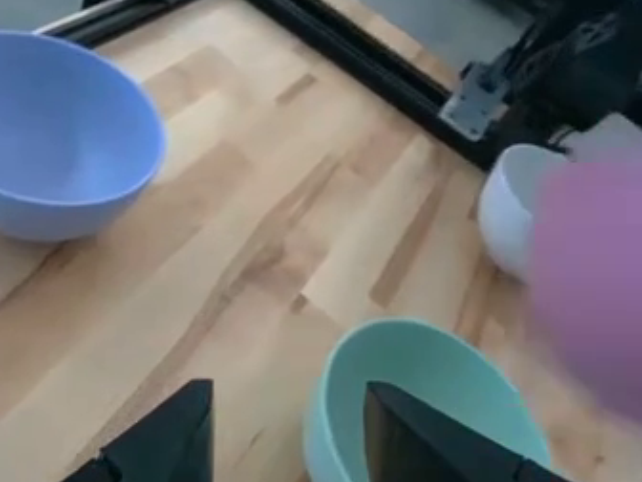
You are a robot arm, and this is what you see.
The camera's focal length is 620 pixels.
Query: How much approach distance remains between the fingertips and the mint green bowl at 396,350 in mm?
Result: about 238 mm
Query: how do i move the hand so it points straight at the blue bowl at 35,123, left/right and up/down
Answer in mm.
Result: 147 mm left and 24 mm up
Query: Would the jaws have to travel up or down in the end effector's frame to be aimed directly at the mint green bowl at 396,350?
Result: down
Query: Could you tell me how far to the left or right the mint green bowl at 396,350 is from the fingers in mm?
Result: 85 mm right
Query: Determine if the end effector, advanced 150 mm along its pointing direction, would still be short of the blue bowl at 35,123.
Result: yes
